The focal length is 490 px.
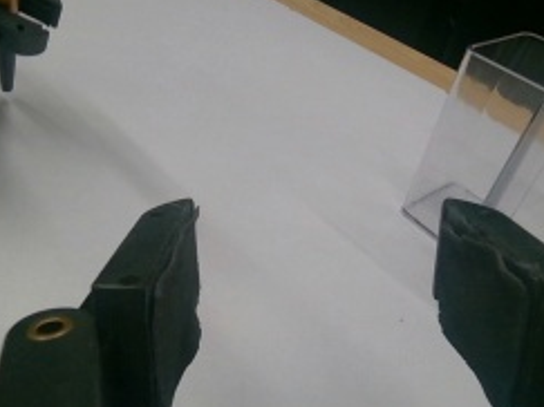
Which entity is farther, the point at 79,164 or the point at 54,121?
the point at 54,121

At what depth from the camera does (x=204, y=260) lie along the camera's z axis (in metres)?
0.237

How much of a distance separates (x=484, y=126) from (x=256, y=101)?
0.581ft

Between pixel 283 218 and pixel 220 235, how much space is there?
3.8 cm

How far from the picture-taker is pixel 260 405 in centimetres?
18.6

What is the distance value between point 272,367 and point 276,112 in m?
0.203

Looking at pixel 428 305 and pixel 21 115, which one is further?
pixel 21 115

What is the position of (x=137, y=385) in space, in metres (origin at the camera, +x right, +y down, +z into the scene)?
(-0.019, 0.026, 0.068)

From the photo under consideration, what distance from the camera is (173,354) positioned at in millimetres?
75

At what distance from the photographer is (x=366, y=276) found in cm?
24.6

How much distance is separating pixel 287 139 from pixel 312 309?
0.455 feet

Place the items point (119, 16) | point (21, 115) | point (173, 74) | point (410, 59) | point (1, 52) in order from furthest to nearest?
point (410, 59) > point (119, 16) > point (173, 74) > point (21, 115) > point (1, 52)

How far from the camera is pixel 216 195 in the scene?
0.898 feet

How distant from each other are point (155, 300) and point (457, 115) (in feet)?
0.683

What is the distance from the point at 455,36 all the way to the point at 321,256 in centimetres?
153.8

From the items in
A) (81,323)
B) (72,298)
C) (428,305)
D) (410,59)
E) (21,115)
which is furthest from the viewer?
(410,59)

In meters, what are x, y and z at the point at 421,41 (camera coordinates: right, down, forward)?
(0.489, -0.529, 1.581)

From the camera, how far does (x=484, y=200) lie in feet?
0.786

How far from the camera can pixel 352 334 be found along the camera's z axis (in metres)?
0.218

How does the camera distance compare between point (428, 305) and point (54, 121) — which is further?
point (54, 121)

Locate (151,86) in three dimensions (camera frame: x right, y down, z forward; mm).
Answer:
(-87, -85, 353)

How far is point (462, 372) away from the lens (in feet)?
0.693

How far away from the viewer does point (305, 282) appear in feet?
0.776
